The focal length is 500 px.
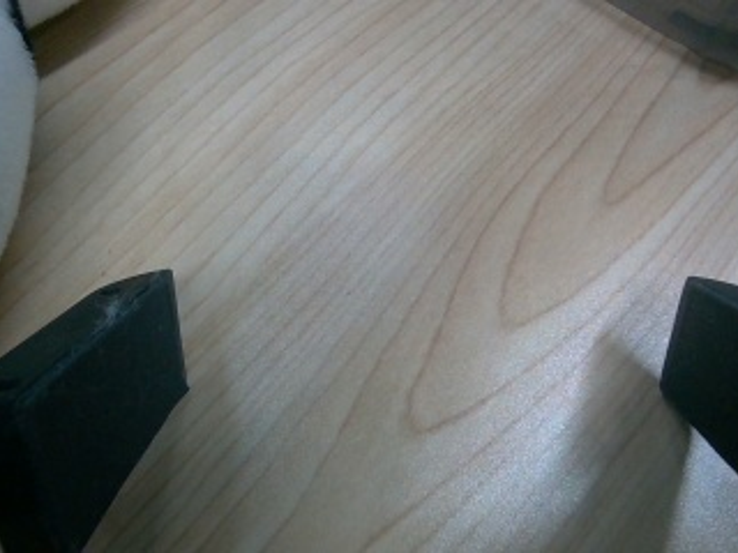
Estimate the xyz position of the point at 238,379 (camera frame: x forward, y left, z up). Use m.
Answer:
(0.096, 0.025, -0.020)

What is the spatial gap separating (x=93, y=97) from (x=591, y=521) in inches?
5.73

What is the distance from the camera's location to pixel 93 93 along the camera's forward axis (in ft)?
0.419

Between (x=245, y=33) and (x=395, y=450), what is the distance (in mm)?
115

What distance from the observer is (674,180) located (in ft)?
0.376

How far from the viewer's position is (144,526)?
86mm

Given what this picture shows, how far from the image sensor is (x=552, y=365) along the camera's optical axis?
97 millimetres

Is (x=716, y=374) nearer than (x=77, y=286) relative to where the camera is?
Yes

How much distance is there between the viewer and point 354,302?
10.3 centimetres

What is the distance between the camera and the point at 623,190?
0.373 ft

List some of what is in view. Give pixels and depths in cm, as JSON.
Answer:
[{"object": "counter", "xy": [395, 231], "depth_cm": 10.9}]

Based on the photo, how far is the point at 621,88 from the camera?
0.416ft

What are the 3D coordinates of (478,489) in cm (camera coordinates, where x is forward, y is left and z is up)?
(8.8, -1.9, -3.8)

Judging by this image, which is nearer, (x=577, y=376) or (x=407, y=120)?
(x=577, y=376)

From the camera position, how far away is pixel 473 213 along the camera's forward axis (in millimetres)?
111

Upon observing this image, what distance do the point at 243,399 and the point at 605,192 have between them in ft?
0.297

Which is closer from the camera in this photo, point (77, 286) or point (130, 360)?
point (130, 360)

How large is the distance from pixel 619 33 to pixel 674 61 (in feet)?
0.054
